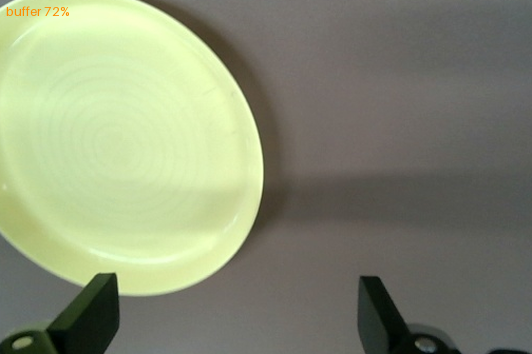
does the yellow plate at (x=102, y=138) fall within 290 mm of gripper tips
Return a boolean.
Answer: true
